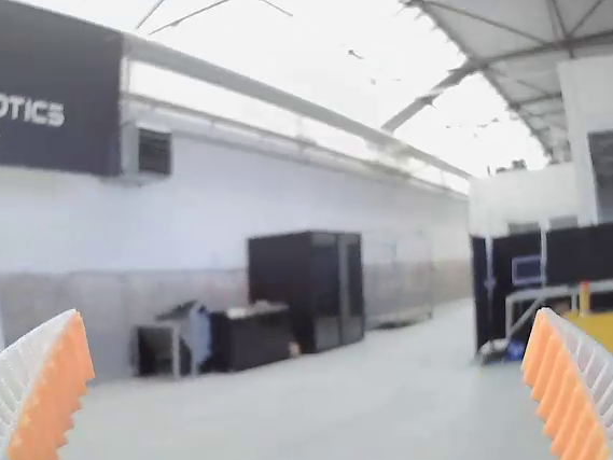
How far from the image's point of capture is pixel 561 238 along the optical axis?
22.395 ft

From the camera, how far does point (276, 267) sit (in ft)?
26.107

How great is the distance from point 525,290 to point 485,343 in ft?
2.785

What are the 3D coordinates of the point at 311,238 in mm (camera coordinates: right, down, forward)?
(70, 112, 7763)

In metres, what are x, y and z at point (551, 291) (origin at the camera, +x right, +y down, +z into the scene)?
(3.029, 0.754, 6.762)

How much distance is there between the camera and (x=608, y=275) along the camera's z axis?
21.320ft

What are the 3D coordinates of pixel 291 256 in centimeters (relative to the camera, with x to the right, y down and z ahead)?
(-19.8, 35.4, 785.4)

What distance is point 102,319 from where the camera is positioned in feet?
19.052

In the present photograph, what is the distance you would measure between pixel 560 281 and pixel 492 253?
989 mm

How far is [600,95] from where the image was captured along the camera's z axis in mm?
7449

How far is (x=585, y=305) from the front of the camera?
439.2 cm

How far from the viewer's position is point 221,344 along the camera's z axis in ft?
22.406

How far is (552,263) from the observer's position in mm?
6855

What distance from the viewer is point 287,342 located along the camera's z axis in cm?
762.7
